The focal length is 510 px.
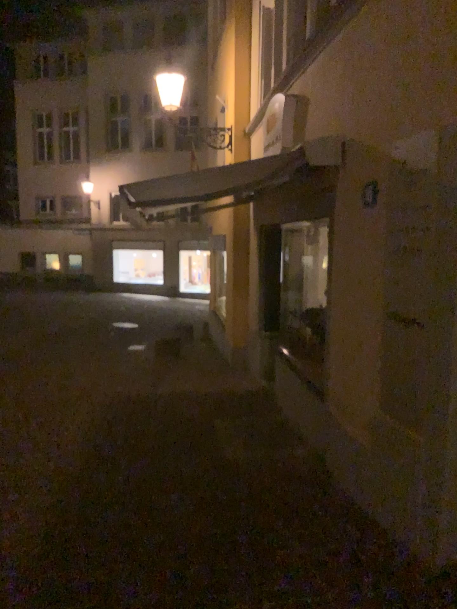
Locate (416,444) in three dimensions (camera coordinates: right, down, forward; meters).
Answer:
(1.02, 0.80, 2.77)

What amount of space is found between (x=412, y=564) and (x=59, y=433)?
10.4 feet

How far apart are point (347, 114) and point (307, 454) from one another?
2700 mm

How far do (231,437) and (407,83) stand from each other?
3200mm

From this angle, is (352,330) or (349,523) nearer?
(349,523)

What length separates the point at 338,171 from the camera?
12.2 ft

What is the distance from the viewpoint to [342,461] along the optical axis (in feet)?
12.2

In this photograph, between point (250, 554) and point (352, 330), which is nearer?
point (250, 554)

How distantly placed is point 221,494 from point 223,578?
2.98ft

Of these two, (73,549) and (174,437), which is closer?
(73,549)

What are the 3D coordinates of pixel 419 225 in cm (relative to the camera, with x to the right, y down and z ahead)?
(103, -39, 274)

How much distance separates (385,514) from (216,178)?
9.38 feet

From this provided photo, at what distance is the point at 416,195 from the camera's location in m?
2.75

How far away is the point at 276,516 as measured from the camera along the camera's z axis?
324 cm

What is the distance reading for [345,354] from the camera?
374 centimetres

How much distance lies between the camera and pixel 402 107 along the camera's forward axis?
2846 millimetres

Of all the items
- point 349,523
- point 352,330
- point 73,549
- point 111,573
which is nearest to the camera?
point 111,573

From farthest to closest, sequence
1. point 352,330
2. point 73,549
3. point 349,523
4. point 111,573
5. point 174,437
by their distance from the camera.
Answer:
point 174,437 > point 352,330 > point 349,523 > point 73,549 > point 111,573

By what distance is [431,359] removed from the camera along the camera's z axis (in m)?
2.68

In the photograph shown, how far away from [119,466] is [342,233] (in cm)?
251

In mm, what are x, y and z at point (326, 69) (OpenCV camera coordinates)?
(785, -1824, 4074)

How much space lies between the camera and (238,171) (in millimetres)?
4289

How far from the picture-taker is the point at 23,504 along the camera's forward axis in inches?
135
